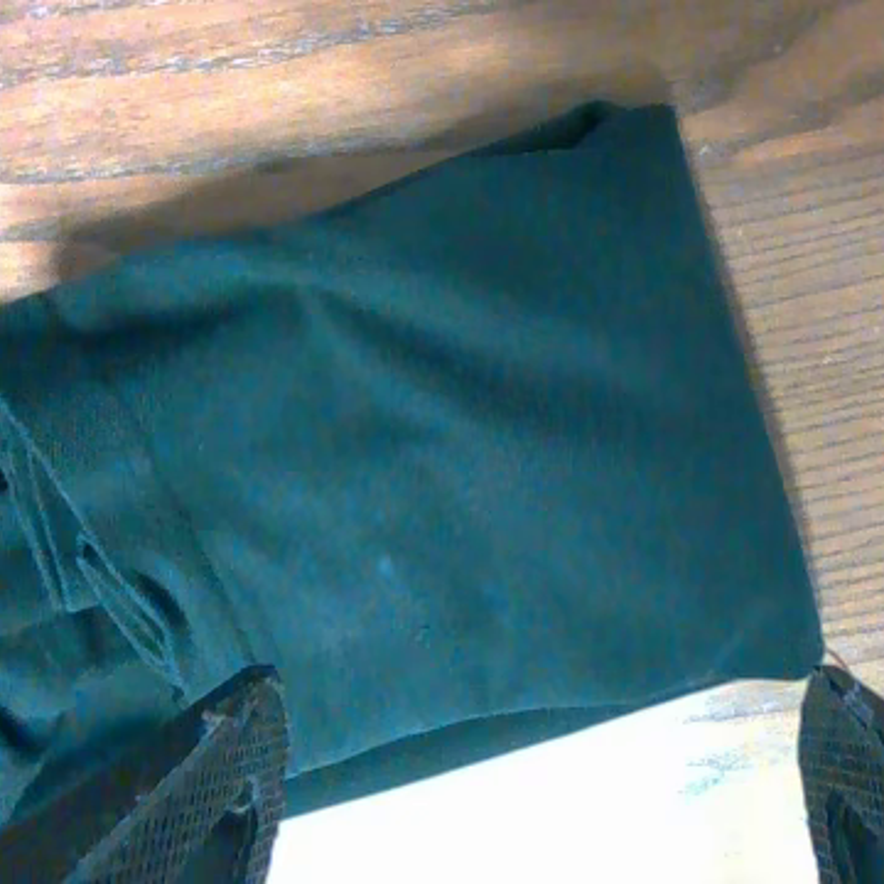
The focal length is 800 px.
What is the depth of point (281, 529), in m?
0.224
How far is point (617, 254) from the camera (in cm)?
21.2
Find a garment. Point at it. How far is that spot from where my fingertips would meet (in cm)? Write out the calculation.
Where the fingertips would meet: pixel (538, 731), depth ≈ 9.5 cm
Garment: pixel (354, 450), depth ≈ 22.0 cm
Ahead = object depth - fingertip depth = 22.0 - 9.5 = 12.5 cm
Right of the fingertips ≈ -5.1 cm
Down from the fingertips ≈ -3.1 cm
Distance = sqrt(ahead^2 + right^2 + down^2) = sqrt(12.5^2 + (-5.1)^2 + (-3.1)^2) = 13.9 cm
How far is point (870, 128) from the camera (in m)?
0.209
